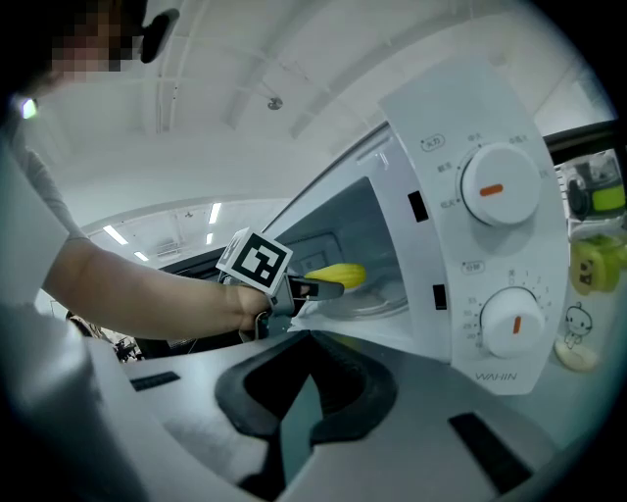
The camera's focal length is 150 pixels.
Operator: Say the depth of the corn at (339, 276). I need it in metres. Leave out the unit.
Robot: 0.267
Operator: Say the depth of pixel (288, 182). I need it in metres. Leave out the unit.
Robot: 2.718
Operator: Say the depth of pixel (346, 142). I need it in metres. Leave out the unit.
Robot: 3.544
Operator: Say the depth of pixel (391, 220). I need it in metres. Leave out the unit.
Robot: 0.118
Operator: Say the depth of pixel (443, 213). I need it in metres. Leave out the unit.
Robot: 0.068
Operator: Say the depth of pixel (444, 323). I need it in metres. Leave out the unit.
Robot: 0.097
